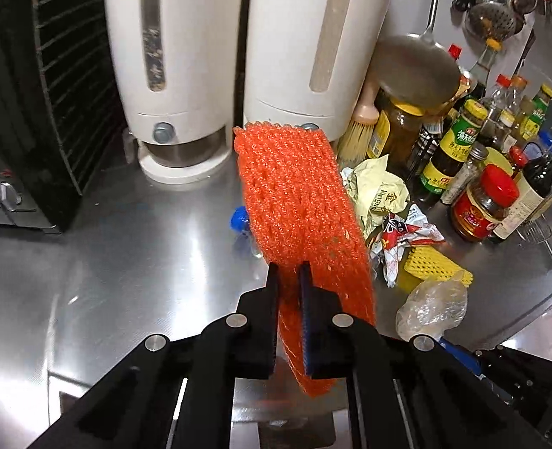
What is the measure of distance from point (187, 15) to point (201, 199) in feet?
0.757

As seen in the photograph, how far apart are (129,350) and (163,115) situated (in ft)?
0.837

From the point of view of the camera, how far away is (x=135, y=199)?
33.0 centimetres

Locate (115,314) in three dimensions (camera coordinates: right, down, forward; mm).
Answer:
(-176, 101, 235)

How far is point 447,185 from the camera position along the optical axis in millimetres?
341

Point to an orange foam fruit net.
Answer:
[298, 211]

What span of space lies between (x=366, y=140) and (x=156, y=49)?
12.92 inches

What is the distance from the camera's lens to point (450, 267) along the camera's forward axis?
27.2 centimetres

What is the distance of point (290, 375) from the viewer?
0.224 metres

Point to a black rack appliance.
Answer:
(26, 91)

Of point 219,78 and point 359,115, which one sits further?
point 359,115

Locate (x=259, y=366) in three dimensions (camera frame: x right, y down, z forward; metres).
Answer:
(-0.005, 0.040, 0.066)

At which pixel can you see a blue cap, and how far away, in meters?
(239, 220), 0.279 meters

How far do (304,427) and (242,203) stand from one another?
27.7 centimetres

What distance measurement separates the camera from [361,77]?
0.265 metres

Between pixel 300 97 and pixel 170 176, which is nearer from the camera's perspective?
pixel 300 97

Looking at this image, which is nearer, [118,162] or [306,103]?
[306,103]

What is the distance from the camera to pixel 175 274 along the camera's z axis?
27.6 centimetres

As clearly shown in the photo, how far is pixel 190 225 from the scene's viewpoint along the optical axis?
31.7 cm

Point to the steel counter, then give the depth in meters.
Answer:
(119, 271), 0.266 meters

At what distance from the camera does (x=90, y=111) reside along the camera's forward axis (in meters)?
0.293
